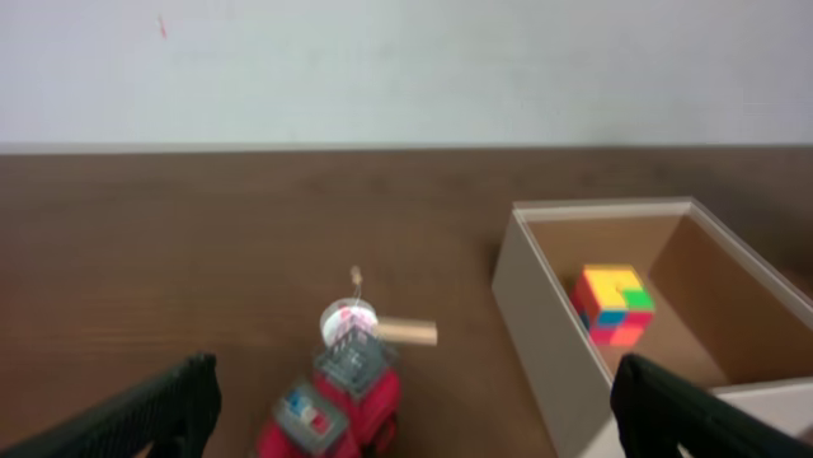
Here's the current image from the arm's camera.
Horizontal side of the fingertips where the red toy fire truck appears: left
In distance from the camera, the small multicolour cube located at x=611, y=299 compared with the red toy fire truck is farther.
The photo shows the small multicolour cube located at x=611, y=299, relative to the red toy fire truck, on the right.
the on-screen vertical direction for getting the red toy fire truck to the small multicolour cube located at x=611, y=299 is up
